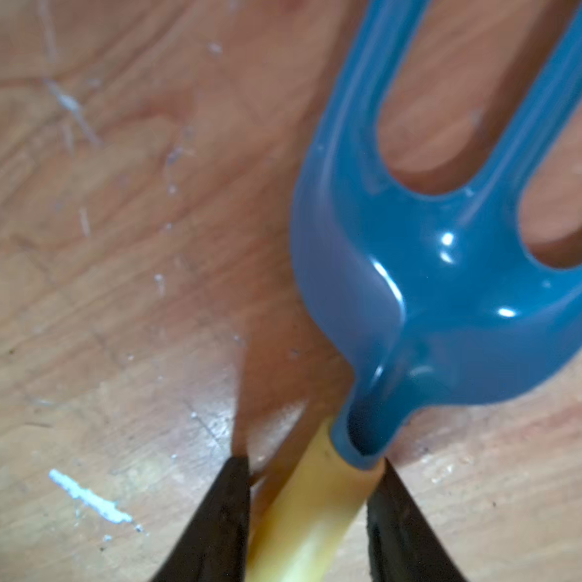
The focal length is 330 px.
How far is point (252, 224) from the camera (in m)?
0.074
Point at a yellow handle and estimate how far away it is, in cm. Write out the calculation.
Location: (300, 531)
Opposite edges: (275, 499), (342, 537)
Size in the image = √((342 - 275)² + (537 - 499)²) = 77 px
Actual size ≈ 1.9 cm
Distance from the camera = focal length · actual size / size in the image = 330 · 1.9 / 77 = 8.1 cm
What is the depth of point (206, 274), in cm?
7.8
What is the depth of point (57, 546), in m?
0.112
